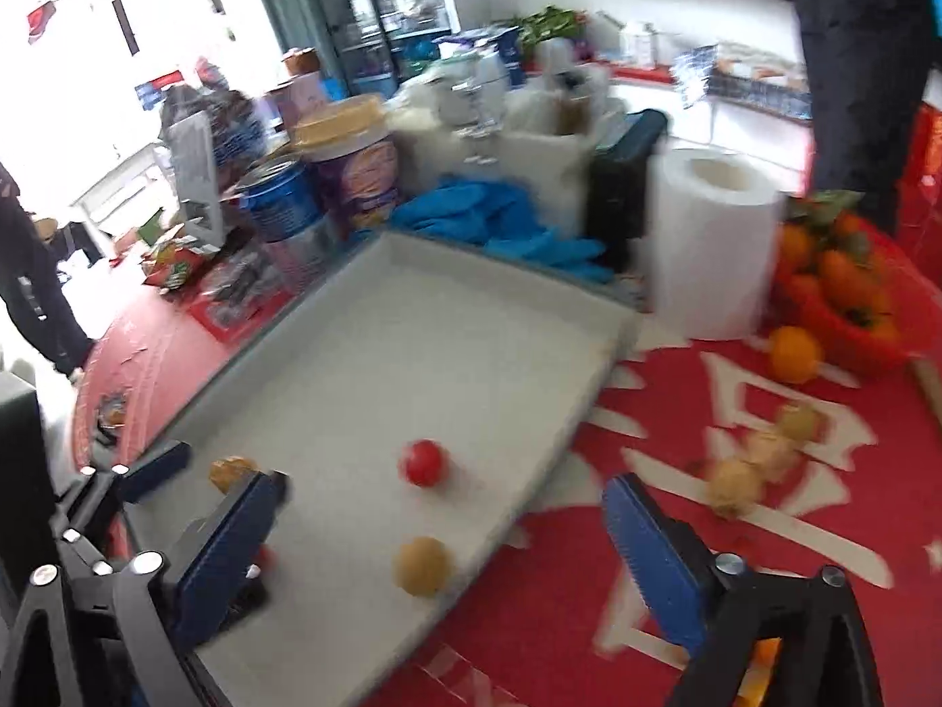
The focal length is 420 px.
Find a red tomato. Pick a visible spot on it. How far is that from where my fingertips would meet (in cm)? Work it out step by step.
Where the fingertips would meet: at (441, 472), depth ≈ 12.9 cm
Red tomato: at (421, 467), depth ≈ 19.5 cm
Forward = object depth - fingertip depth = 19.5 - 12.9 = 6.6 cm
Right of the fingertips ≈ -0.9 cm
Down from the fingertips ≈ 1.6 cm
Straight-line distance = sqrt(forward^2 + right^2 + down^2) = sqrt(6.6^2 + (-0.9)^2 + 1.6^2) = 6.9 cm
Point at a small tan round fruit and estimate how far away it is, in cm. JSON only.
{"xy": [425, 564], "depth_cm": 15.9}
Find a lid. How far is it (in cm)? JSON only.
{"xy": [334, 122], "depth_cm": 26.6}
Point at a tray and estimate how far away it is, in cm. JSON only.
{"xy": [477, 354], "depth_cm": 25.8}
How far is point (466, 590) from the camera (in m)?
0.168
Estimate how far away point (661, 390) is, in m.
0.214
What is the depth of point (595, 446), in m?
0.202
